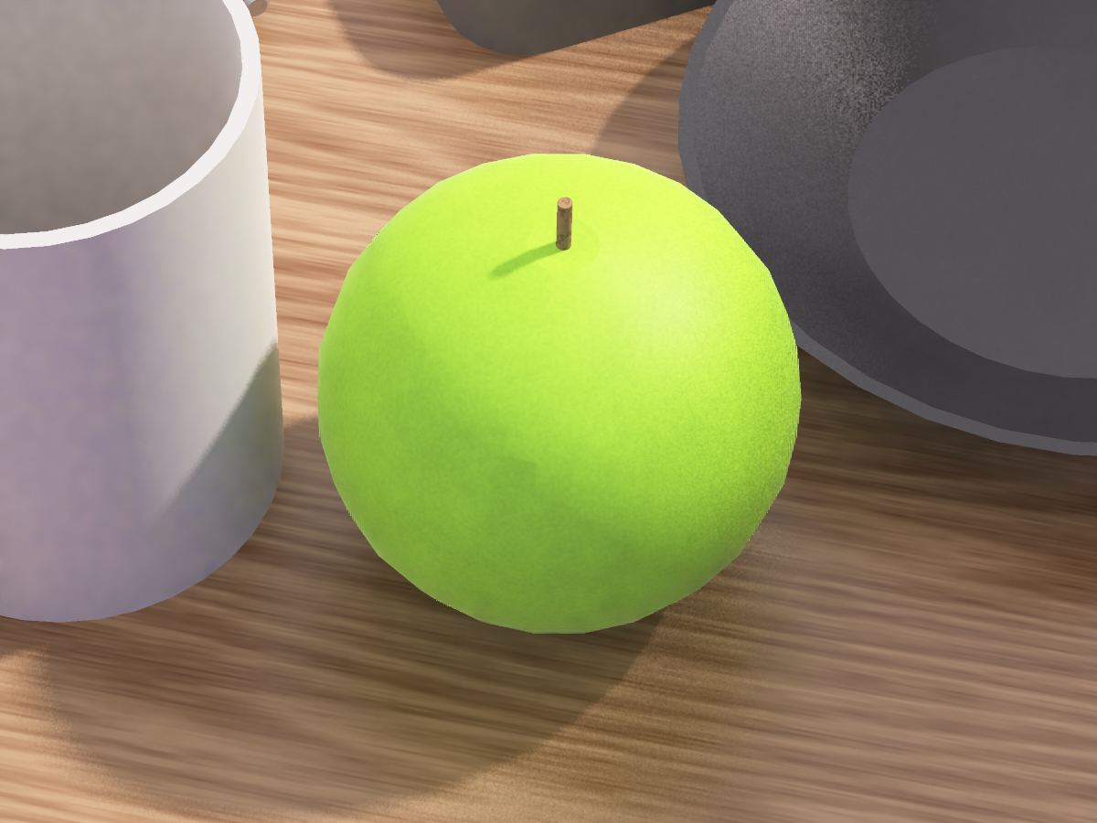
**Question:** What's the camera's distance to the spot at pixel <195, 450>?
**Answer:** I'd say 604 mm.

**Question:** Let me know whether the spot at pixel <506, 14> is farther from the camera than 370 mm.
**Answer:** yes

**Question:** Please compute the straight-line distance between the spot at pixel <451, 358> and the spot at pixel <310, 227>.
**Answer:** Straight line: 117 mm.

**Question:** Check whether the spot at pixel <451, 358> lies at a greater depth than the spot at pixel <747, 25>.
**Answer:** no

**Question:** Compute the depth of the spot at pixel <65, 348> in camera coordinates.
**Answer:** Looks like 568 mm.

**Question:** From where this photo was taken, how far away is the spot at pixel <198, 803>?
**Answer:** Roughly 602 mm.

